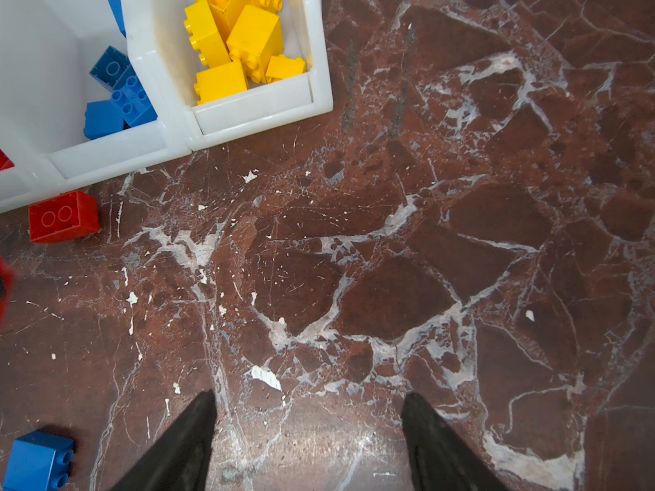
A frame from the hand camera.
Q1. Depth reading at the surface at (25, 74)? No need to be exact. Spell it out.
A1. Twenty centimetres.

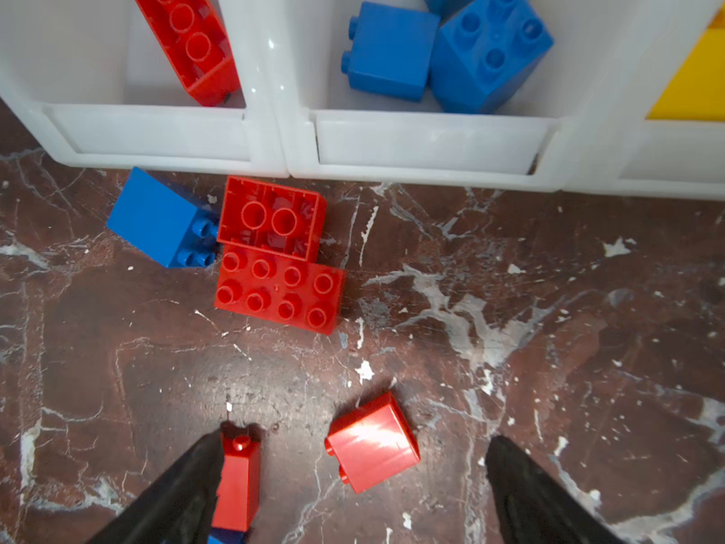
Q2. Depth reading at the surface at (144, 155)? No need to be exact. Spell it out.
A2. Fourteen centimetres.

